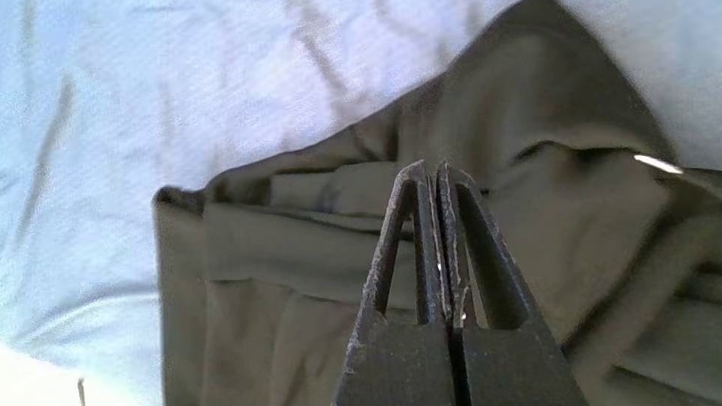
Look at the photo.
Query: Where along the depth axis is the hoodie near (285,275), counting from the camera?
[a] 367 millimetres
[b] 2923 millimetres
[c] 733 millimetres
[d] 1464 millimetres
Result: a
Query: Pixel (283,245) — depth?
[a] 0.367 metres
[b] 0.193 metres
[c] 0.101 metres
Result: a
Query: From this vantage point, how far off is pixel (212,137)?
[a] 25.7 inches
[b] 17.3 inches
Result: b
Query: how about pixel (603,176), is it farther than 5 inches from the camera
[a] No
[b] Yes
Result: b
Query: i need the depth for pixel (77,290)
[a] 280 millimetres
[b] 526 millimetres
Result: b
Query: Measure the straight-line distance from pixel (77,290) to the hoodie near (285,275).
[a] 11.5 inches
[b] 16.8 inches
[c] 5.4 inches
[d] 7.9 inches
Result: a
